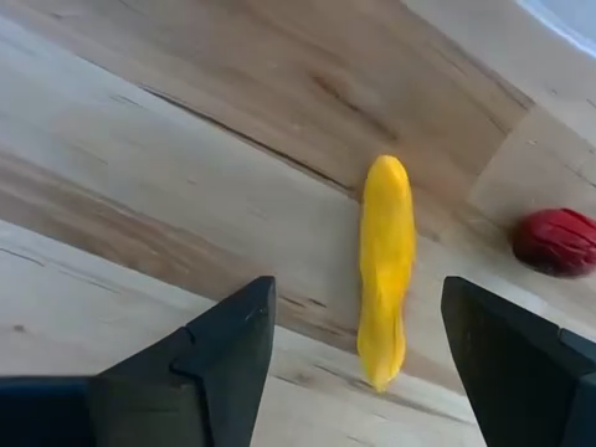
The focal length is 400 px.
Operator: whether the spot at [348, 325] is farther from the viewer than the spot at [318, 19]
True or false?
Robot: true
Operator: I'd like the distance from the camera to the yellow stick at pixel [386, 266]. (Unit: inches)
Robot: The depth is 4.1 inches.
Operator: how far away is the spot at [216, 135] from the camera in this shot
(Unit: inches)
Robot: About 3.9 inches.
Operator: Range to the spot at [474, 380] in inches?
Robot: Its depth is about 3.4 inches.
